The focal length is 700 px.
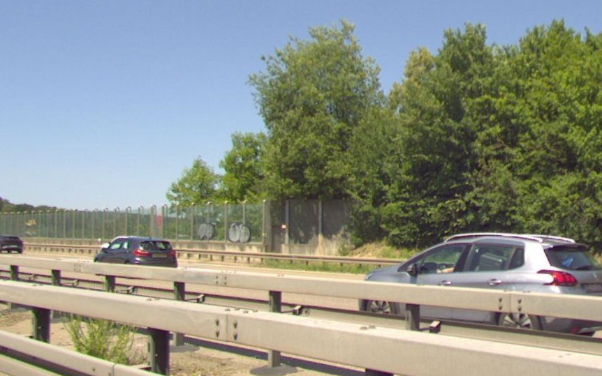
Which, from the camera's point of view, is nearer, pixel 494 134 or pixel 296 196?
pixel 494 134

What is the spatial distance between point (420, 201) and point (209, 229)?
1708 centimetres

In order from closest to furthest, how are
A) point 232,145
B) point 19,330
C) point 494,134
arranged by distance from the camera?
point 19,330
point 494,134
point 232,145

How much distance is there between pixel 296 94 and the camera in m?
42.9

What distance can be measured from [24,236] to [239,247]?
3755 centimetres

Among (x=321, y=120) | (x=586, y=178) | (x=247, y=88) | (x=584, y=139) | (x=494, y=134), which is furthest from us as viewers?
(x=247, y=88)

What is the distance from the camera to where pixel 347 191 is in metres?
40.3

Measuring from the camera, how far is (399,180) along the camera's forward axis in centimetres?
3590

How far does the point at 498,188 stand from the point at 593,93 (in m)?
5.84

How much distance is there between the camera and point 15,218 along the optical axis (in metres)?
74.6

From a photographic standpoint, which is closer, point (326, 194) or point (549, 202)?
point (549, 202)

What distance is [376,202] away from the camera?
3915 cm

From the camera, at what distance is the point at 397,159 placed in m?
39.0

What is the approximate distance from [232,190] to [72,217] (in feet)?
68.3

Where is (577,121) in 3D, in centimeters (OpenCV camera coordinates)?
(1347, -322, 3242)

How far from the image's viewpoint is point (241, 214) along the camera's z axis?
4693 cm

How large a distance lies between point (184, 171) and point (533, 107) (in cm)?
3055

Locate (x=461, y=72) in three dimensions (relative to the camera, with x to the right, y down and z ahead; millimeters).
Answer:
(8036, -5643, 34360)

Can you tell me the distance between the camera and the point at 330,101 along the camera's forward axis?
43454 mm

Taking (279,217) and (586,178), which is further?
(279,217)

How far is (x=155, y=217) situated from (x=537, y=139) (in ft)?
99.4

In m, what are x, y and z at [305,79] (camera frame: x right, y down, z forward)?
(0.37, -6.40, 43.20)

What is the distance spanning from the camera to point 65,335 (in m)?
10.7
